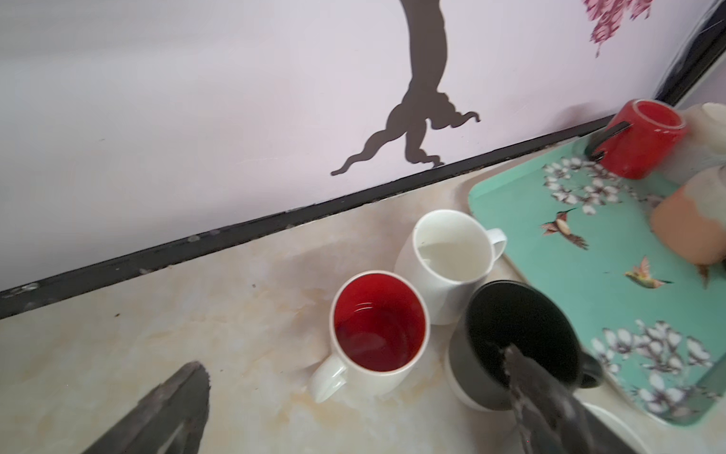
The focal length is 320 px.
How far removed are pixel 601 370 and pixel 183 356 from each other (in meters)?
0.377

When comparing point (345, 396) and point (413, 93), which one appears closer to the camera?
point (345, 396)

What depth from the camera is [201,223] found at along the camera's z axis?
0.409 m

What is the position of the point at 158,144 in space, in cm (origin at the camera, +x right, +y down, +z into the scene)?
(-20.9, -7.9, 31.4)

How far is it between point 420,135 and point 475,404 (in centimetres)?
32.3

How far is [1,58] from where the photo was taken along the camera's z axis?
218mm

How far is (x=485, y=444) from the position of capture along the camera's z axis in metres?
0.308

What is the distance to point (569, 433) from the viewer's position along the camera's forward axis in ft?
0.254

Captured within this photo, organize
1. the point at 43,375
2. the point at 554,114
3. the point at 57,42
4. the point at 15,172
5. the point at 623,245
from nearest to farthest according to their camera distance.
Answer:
1. the point at 57,42
2. the point at 15,172
3. the point at 43,375
4. the point at 623,245
5. the point at 554,114

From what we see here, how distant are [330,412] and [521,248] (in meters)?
0.296

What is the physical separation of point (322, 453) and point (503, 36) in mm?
488

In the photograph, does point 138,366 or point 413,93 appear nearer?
point 138,366

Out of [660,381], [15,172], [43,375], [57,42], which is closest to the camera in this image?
[57,42]

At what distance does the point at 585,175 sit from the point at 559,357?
1.168ft

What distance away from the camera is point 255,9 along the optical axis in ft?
0.869

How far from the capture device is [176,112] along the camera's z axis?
0.983 feet

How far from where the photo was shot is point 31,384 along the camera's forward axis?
0.300 metres

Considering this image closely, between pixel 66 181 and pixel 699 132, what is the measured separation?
79.5 cm

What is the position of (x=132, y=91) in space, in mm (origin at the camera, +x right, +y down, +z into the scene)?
(-205, -112, 270)

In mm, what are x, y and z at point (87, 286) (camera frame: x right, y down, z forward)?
(-313, 62, 361)

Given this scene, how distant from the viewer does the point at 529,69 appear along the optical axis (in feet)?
1.556

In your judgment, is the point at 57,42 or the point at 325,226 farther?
the point at 325,226

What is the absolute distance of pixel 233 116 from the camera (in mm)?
328
